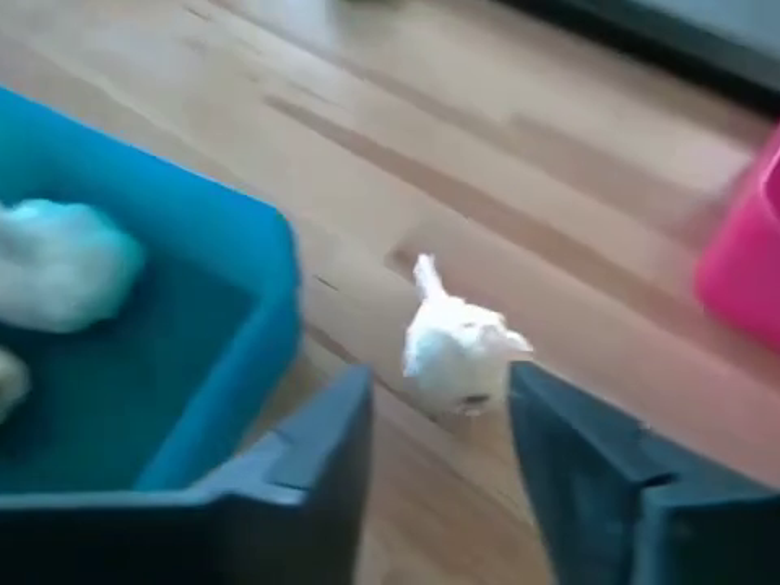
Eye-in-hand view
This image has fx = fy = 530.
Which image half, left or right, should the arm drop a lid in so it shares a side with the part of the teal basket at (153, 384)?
Left.
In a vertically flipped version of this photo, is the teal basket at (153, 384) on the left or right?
Left.
